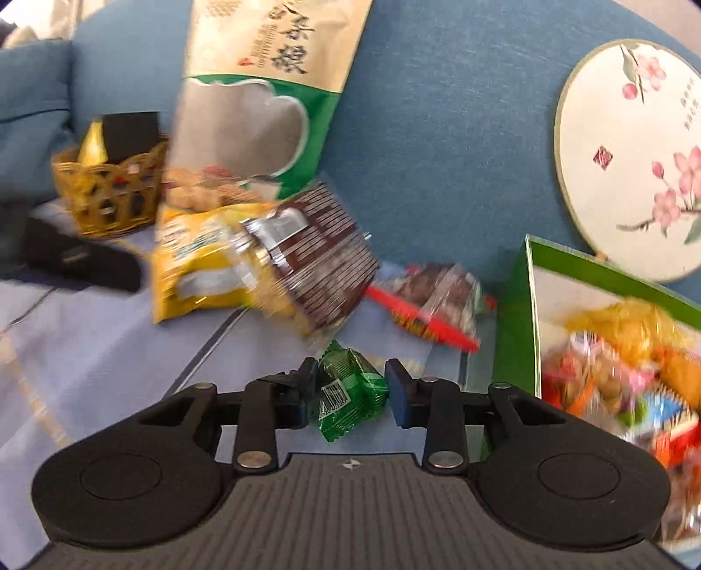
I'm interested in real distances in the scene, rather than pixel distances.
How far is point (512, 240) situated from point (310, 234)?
0.164m

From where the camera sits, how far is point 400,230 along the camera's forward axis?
273 millimetres

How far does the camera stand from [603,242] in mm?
207

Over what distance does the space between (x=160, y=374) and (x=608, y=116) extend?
357 millimetres

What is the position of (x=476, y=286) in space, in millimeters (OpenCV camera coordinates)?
(82, 0, 209)

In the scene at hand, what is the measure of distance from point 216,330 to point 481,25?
1.027ft

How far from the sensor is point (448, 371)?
0.198 meters

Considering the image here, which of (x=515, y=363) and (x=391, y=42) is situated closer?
(x=515, y=363)

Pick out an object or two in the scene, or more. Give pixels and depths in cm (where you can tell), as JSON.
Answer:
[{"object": "green box", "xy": [517, 315]}, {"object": "green candy", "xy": [348, 393], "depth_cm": 12.7}]

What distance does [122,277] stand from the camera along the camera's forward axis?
9.8 centimetres

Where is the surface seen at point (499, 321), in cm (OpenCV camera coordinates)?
(11.3, 2.6, 23.5)

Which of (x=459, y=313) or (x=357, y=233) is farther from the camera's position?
(x=357, y=233)

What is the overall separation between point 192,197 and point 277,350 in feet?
0.461

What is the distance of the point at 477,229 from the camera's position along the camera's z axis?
9.89 inches

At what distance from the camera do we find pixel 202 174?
226mm

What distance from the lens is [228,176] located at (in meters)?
0.226

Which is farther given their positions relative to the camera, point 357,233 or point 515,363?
point 357,233

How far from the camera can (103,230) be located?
248mm
